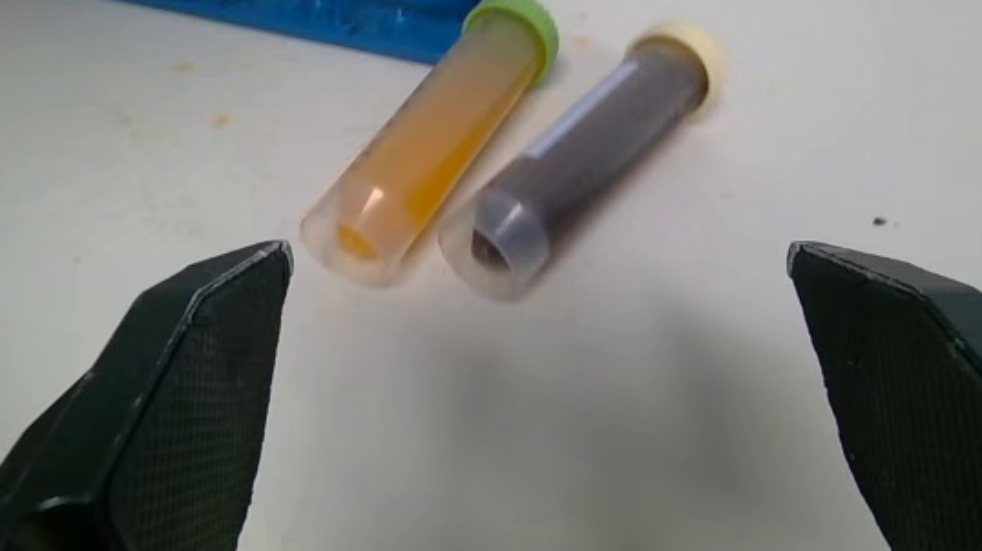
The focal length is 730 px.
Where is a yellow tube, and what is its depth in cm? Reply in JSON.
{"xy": [378, 208], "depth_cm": 19.7}
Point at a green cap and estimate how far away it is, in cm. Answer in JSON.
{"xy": [511, 4], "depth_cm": 24.8}
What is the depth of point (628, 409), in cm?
17.8
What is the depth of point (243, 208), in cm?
22.3
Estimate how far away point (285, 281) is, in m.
0.10
